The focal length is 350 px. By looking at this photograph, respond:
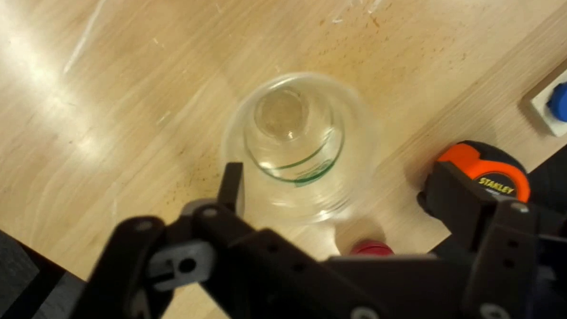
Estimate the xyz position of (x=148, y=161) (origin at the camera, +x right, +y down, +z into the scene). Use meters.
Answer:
(-0.117, 0.002, 0.303)

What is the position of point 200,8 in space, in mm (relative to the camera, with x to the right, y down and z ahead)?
(-64, -116, 269)

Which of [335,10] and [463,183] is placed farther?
[335,10]

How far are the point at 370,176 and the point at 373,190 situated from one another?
1.5cm

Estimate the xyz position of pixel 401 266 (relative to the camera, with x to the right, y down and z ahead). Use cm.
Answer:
(3.1, 2.8, 9.1)

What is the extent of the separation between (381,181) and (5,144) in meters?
0.327

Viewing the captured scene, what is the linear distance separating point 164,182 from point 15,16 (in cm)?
16.7

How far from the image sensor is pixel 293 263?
0.083m

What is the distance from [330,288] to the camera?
2.86 inches

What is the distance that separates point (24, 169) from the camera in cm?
30.1

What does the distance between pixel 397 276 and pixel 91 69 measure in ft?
0.926

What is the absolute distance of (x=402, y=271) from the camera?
0.294 feet

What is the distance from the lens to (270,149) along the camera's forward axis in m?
0.303

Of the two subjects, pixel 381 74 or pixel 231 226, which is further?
pixel 381 74

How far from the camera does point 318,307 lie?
0.069 m

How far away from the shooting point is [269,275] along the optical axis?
8.1 cm

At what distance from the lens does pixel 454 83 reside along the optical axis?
29.7 centimetres

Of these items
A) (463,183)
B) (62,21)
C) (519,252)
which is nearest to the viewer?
(519,252)

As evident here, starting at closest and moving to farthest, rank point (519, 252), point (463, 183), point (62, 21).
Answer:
point (519, 252), point (463, 183), point (62, 21)

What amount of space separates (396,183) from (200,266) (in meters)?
0.245

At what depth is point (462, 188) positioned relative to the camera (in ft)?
0.443

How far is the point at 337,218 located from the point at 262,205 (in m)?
0.073
